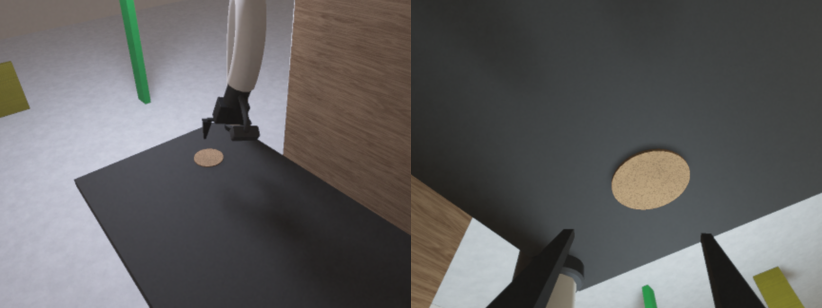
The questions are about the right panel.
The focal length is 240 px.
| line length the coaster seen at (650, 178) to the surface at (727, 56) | 5.7 inches |
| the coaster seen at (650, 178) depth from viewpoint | 10.4 inches |
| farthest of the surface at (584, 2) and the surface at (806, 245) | the surface at (806, 245) |
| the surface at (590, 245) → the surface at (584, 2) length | 11.1 inches |
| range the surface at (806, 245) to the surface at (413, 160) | 94.1 inches |
